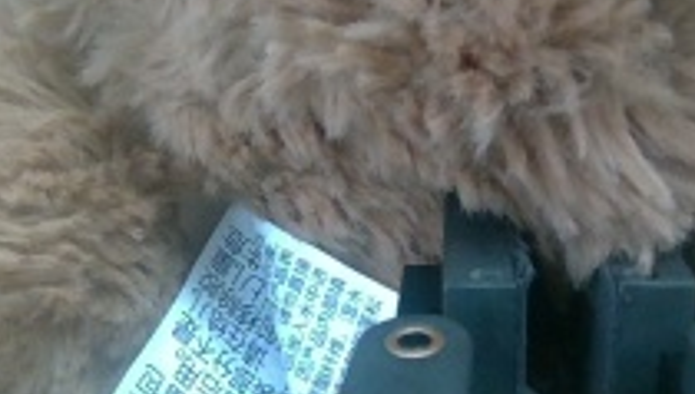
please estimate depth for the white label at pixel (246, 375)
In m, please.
The white label at pixel (246, 375) sits about 0.106 m away.
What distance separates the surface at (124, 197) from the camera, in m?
It's roughly 0.121 m from the lens.
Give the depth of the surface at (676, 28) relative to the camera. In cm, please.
The surface at (676, 28) sits about 6.9 cm away.
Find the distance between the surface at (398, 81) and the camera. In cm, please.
That's 8.1 cm.
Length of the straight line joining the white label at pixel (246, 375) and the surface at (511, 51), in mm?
Looks like 60 mm.
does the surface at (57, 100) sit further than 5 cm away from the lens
Yes
